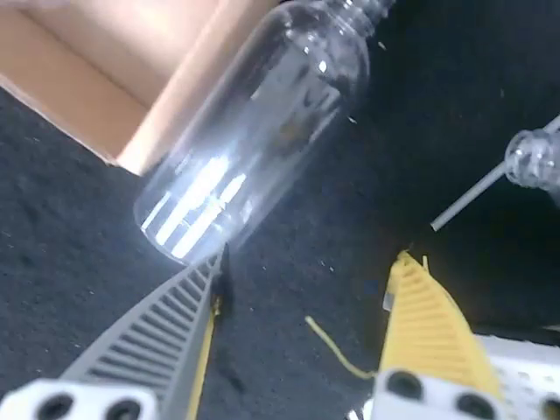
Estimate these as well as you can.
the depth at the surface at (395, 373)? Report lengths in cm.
around 7.8 centimeters
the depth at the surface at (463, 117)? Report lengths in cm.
around 15.9 centimeters
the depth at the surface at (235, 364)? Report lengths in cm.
around 20.5 centimeters
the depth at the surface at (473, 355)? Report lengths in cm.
around 8.5 centimeters
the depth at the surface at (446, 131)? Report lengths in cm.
around 16.1 centimeters
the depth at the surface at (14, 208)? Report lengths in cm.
around 20.0 centimeters
